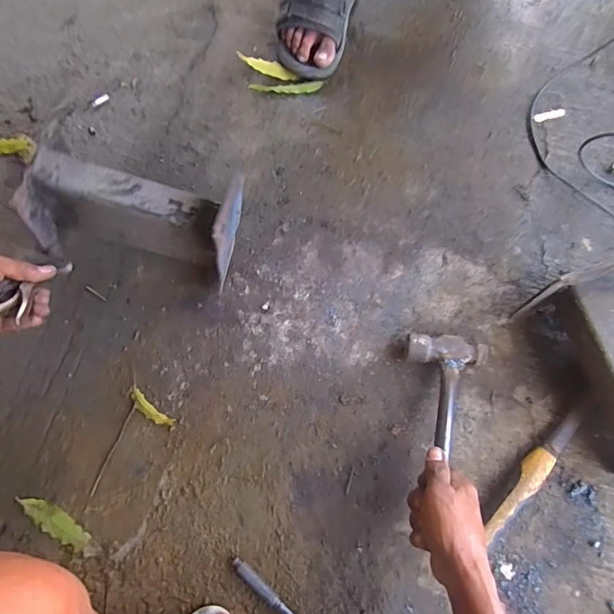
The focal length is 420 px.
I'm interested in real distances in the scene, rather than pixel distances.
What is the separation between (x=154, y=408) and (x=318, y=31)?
24.39 inches

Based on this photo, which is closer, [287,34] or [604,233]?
[604,233]

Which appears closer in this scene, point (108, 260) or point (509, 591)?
point (509, 591)

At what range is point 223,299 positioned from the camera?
0.622 m

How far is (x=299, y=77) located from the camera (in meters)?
0.728

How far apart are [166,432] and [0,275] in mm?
258

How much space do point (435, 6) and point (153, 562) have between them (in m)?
0.954

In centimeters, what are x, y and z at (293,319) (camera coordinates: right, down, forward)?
(-1.8, 2.0, 60.4)

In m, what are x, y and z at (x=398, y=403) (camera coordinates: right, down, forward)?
(0.123, 0.130, 0.547)

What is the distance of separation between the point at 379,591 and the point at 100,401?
0.440 meters

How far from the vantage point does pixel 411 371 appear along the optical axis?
55.8cm

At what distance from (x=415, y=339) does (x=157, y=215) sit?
1.155ft

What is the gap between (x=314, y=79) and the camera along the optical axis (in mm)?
724

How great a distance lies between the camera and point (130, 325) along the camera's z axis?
622 mm

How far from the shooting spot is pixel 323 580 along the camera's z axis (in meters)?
0.482

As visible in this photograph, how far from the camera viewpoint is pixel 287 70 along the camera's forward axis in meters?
0.734

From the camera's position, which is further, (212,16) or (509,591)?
(212,16)

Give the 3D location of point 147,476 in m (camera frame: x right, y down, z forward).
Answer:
(-0.208, 0.223, 0.547)

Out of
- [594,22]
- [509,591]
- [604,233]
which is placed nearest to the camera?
[509,591]

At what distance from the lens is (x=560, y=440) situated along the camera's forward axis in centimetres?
49.8

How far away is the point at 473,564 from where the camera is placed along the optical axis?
0.345 meters

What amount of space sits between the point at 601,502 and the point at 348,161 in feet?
1.916

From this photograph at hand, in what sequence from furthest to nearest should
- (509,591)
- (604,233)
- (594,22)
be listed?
1. (594,22)
2. (604,233)
3. (509,591)
